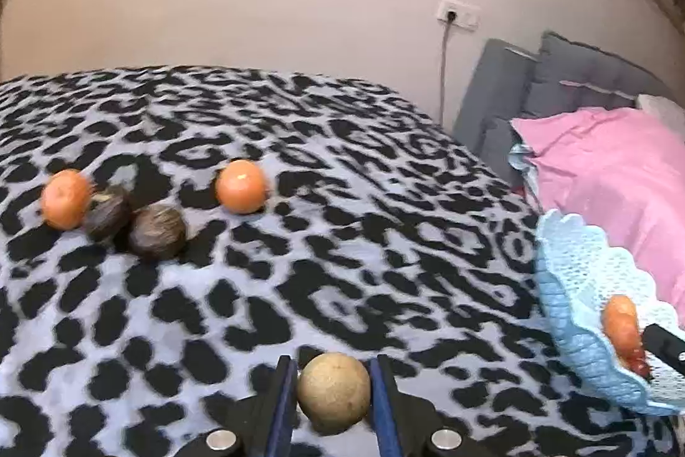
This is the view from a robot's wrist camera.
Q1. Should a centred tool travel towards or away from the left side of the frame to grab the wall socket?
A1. away from

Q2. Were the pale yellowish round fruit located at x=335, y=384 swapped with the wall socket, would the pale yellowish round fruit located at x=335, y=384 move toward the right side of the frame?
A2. yes

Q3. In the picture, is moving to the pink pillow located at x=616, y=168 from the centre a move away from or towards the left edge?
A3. away from

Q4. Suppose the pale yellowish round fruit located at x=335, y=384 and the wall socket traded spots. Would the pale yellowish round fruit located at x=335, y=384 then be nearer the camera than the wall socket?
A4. no

